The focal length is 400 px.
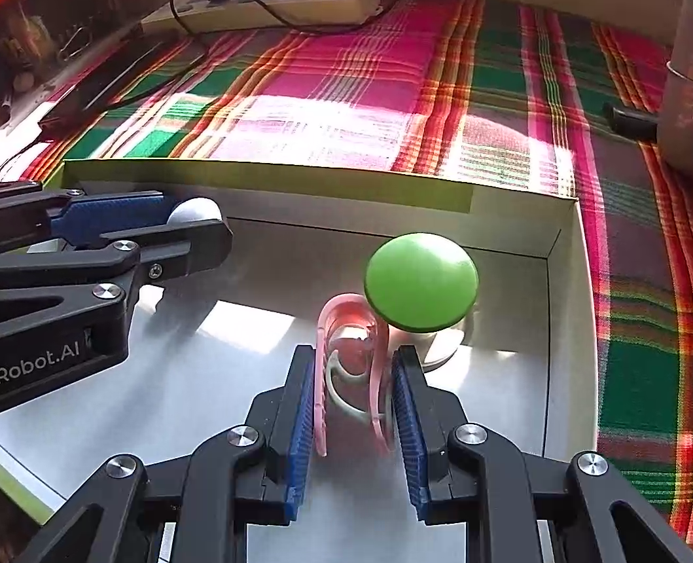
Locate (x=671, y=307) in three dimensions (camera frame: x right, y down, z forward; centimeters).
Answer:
(14.0, 1.4, 13.2)

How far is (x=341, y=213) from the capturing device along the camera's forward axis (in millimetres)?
158

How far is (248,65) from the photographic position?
269mm

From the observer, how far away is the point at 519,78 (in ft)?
0.760

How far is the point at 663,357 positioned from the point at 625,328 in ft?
0.070

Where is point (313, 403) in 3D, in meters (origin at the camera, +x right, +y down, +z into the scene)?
(-0.010, 0.035, 0.112)

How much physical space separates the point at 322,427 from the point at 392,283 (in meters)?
0.049

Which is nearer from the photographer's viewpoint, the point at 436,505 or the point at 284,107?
the point at 436,505

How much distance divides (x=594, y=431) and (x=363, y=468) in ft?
0.230

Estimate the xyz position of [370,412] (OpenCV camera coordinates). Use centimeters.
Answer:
(0.7, 3.8, 11.2)

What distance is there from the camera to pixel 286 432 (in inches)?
3.26

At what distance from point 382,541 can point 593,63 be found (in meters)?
0.344

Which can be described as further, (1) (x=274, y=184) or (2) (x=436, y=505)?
(1) (x=274, y=184)

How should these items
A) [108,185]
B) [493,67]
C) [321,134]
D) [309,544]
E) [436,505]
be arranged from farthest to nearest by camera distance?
1. [493,67]
2. [321,134]
3. [108,185]
4. [309,544]
5. [436,505]

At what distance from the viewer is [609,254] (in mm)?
150

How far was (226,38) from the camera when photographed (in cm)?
31.3

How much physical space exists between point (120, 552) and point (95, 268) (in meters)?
0.073

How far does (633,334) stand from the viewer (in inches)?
5.08

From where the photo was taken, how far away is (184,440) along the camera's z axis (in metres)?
0.127

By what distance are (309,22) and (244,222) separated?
23.4cm

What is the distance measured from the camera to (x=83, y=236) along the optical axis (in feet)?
0.437

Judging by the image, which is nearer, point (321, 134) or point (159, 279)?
point (159, 279)

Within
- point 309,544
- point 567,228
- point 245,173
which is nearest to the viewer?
point 309,544
